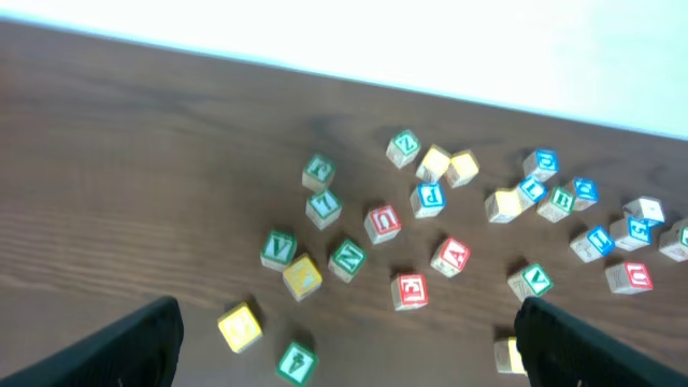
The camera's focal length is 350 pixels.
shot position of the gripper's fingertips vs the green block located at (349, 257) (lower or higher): lower
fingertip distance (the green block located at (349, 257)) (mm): 279
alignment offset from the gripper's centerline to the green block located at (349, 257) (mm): right: 4 and down: 152
